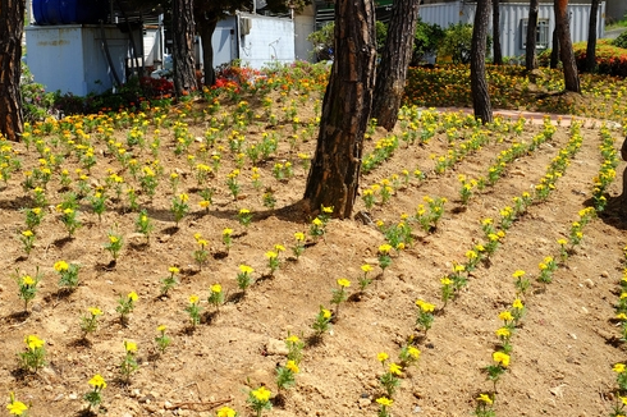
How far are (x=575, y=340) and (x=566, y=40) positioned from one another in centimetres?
1373

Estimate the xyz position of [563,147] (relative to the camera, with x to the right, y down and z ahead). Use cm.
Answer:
(318, -77, 1060)

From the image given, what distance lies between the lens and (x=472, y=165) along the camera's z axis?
876 cm

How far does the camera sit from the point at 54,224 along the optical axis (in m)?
5.29

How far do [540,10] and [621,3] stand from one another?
1393 cm

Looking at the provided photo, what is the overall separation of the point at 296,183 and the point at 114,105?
826 cm

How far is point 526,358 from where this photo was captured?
472 centimetres

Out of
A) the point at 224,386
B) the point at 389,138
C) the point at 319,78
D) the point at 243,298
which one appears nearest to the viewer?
the point at 224,386

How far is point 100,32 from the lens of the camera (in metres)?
16.4

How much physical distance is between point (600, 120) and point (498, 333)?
1183 centimetres

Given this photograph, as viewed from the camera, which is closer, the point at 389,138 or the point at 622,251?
the point at 622,251

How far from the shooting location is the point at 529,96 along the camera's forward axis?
59.6 ft

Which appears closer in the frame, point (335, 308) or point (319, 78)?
point (335, 308)

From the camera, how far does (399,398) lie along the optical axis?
4048mm

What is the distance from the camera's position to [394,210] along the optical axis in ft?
21.8

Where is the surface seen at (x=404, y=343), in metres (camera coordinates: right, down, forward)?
(0.50, 0.73, 4.55)

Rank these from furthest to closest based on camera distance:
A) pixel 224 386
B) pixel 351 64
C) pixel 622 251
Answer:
1. pixel 622 251
2. pixel 351 64
3. pixel 224 386

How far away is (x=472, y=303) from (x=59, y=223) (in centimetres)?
268

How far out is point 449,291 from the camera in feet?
16.7

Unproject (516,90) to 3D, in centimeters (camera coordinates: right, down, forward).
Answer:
(452, -264, 1857)

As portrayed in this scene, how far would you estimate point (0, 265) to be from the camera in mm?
4623

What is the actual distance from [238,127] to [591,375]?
499 centimetres

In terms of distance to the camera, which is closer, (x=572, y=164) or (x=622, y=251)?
(x=622, y=251)
